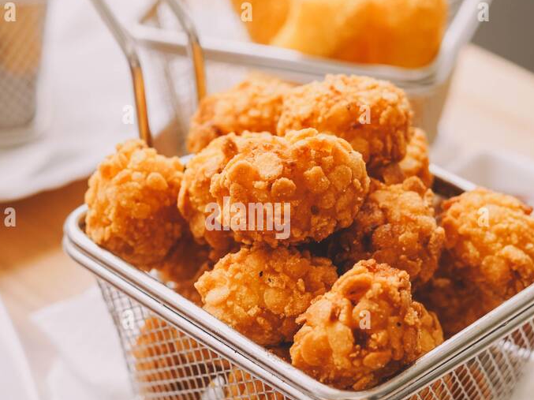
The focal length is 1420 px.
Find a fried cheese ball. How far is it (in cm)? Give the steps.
Position in the image: (291, 187)
Endpoints: (215, 199), (367, 174)
Size in pixels = √((367 - 215)² + (199 - 174)²) = 154 px
True size ≈ 3.8 cm
Distance from the camera = focal length × true size / size in pixels = 1420 × 3.8 / 154 = 35.0 cm
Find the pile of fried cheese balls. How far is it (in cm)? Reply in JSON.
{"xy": [330, 235], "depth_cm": 37.2}
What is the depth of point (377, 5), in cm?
50.9
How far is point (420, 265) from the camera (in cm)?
36.2
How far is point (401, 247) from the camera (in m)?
0.36
